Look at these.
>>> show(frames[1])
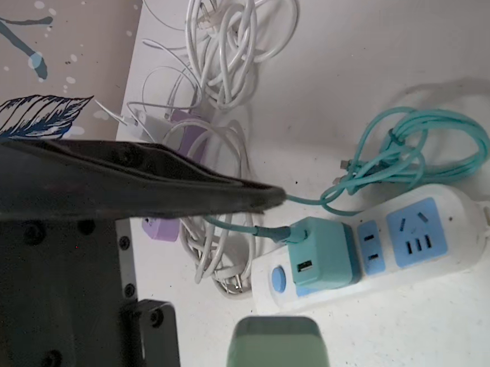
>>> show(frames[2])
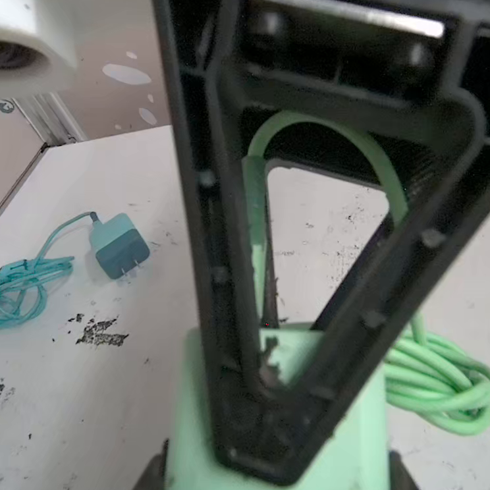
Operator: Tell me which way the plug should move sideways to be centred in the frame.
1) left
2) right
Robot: 2
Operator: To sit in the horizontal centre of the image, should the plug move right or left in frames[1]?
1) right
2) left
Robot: 2
